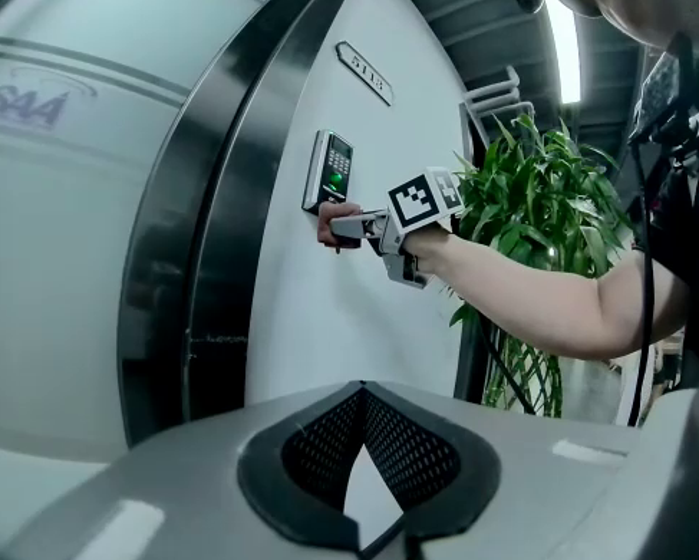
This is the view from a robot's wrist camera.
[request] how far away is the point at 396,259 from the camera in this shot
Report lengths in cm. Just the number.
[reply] 31.4
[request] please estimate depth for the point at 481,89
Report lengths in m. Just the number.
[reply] 1.339
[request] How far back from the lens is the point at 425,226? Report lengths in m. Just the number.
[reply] 0.271
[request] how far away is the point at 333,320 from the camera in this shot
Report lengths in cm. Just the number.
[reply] 44.7
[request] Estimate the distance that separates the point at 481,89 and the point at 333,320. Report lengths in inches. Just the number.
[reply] 91.1
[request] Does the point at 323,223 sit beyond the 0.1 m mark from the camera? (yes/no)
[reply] Yes.
